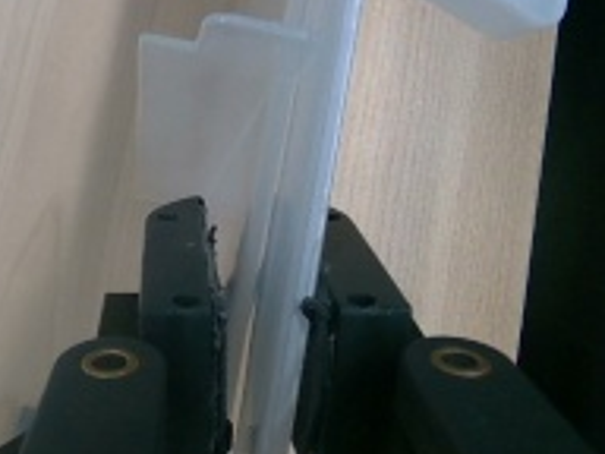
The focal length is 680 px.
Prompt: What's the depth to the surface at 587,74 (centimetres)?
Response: Approximately 22.2 centimetres

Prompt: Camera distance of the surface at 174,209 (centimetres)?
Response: Approximately 8.7 centimetres

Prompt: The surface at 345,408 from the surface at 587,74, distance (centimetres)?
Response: Approximately 18.3 centimetres

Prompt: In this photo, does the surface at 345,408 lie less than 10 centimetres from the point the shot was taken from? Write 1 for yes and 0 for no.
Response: 1

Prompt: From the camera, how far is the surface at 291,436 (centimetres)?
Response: Approximately 7.1 centimetres

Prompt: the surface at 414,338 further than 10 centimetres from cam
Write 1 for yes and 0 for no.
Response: 0

